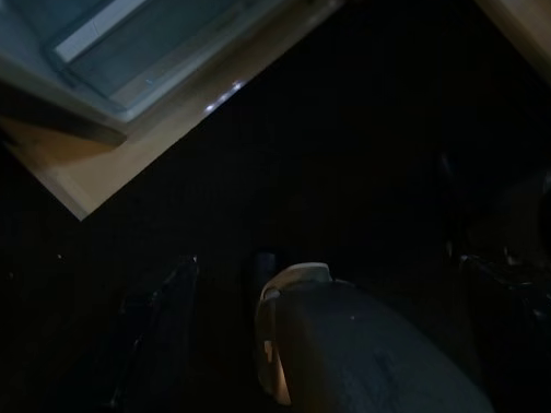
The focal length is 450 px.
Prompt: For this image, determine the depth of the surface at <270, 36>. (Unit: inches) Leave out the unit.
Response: 25.2

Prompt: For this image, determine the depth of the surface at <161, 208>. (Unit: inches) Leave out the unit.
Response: 25.1

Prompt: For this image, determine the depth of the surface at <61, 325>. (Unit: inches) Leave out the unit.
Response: 24.7

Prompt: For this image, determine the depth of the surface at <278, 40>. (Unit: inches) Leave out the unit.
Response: 25.3

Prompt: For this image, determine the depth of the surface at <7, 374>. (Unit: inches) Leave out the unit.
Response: 24.5

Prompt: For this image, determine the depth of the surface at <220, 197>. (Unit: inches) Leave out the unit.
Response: 25.5

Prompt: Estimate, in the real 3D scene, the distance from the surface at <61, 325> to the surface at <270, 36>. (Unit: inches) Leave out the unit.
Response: 19.5

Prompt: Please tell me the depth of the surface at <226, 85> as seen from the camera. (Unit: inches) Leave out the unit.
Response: 25.1

